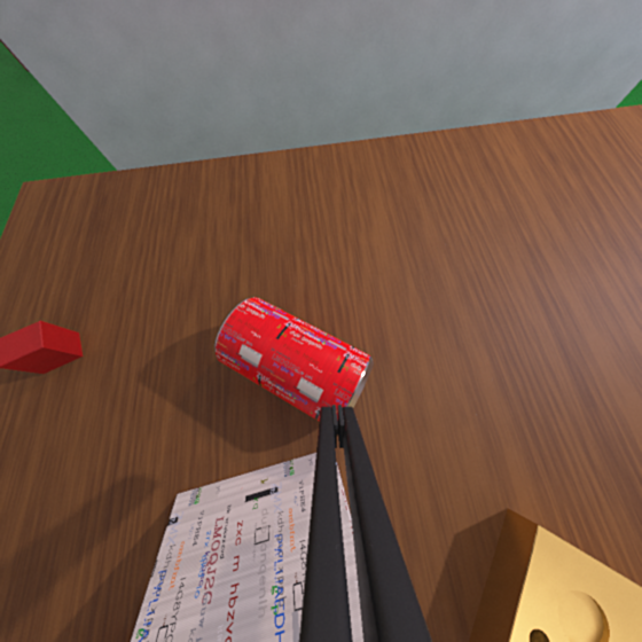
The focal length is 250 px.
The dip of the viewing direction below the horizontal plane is 70 deg.
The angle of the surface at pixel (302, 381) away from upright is 64 deg.
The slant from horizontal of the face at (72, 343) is 90 deg.
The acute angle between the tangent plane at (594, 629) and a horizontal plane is 0 deg.
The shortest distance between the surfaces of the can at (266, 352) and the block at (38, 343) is 16.0 cm.
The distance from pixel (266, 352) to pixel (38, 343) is 21.9 cm.
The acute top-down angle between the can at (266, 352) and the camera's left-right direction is 29 deg.
